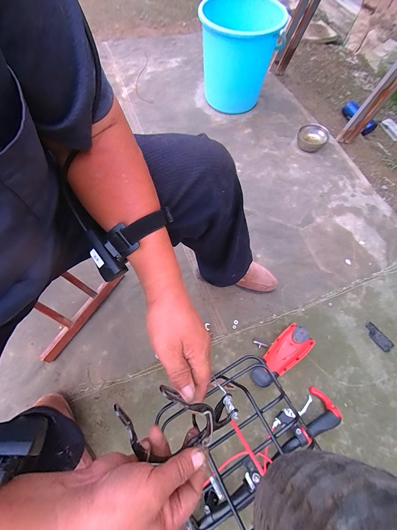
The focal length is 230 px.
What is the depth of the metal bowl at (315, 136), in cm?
102.0
